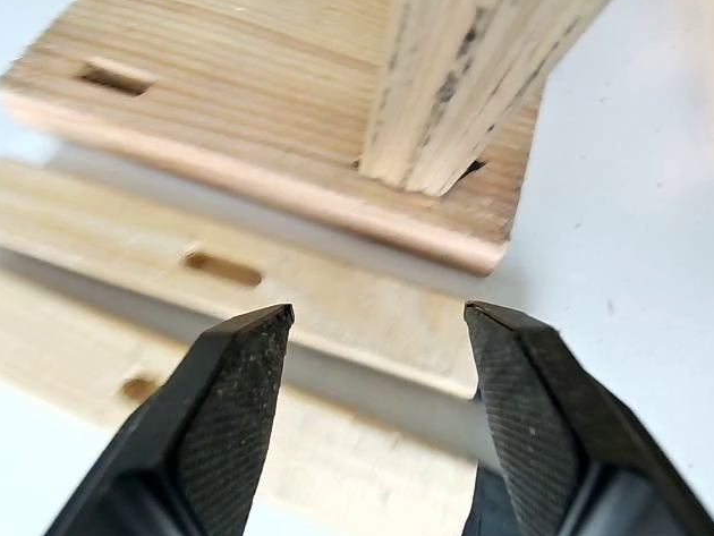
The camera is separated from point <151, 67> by 6.5 in.
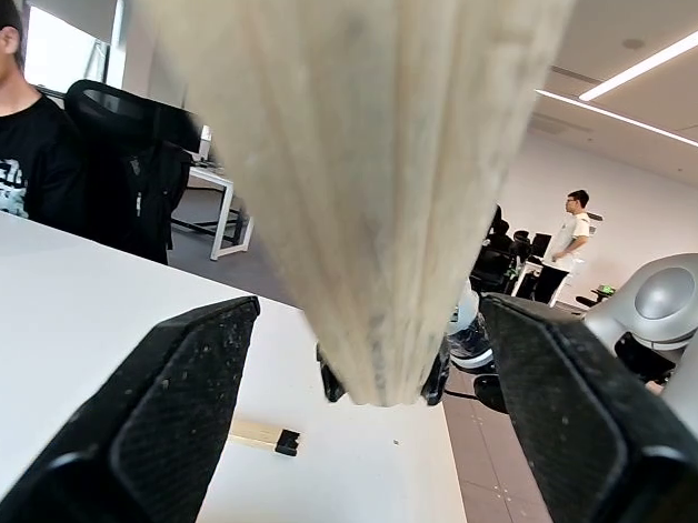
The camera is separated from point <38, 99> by 32.8 in.
